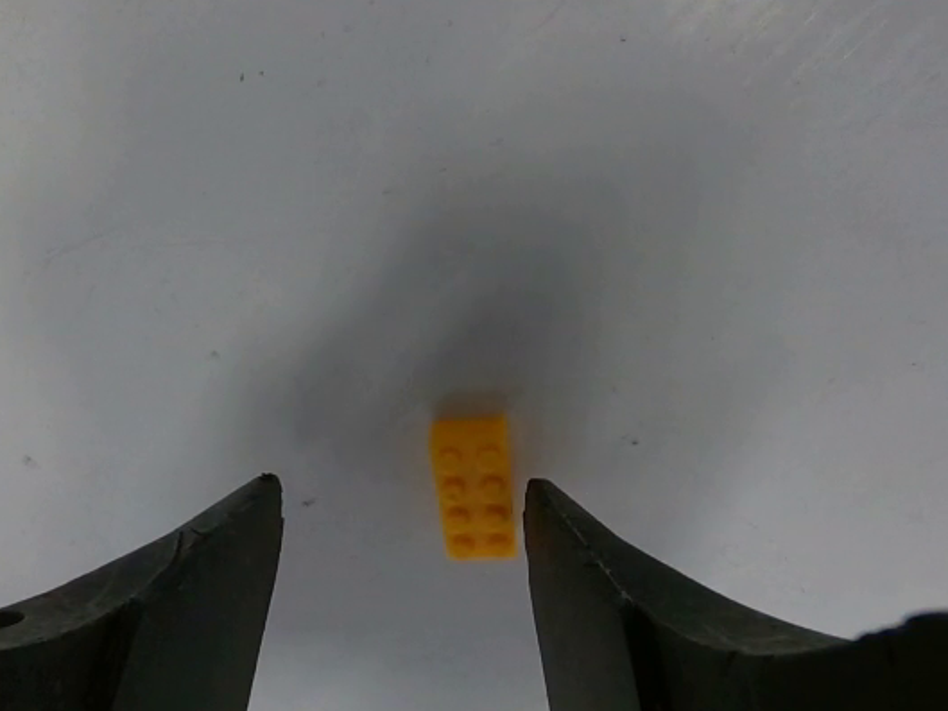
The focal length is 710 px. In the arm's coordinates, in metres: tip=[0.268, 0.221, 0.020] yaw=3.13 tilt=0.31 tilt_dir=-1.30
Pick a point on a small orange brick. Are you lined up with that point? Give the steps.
Small orange brick: pixel (475, 486)
Where the gripper would land: (404, 462)
Gap right in the picture ≈ 0.016 m
Gap up in the picture ≈ 0.000 m
Picture right, in the arm's axes = (cos(yaw), sin(yaw)) = (cos(3.13), sin(3.13)) = (-1.000, 0.012)
Picture up, in the arm's axes = (-sin(yaw), cos(yaw)) = (-0.012, -1.000)
Move = gap right × picture right + gap up × picture up = 0.016 × (-1.000, 0.012) + 0.000 × (-0.012, -1.000) = (-0.016, 0.000) m
Target = tip + move = (0.268, 0.221) + (-0.016, 0.000) = (0.252, 0.221) m
Distance to move = √((-0.016)² + 0.000²) = 0.016 m
Lined up (within 0.02 m)? 0.016 < 0.02, so yes
